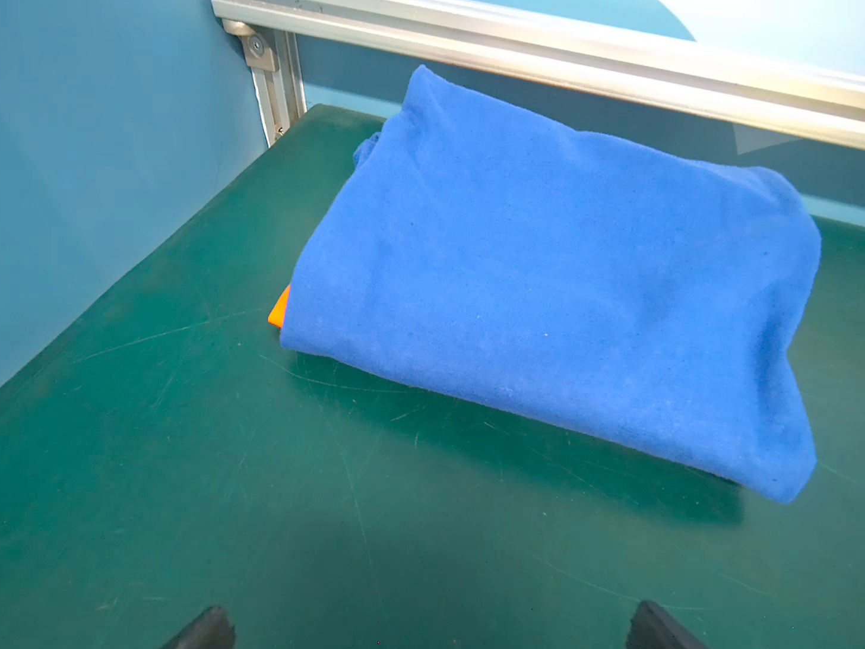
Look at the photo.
### need width of the folded royal blue t-shirt at pixel (545, 276)
I need it in millimetres. No need to be exact.
219

### How far away from the viewer does the folded royal blue t-shirt at pixel (545, 276) sit? I need it in millimetres. No need to be exact.
197

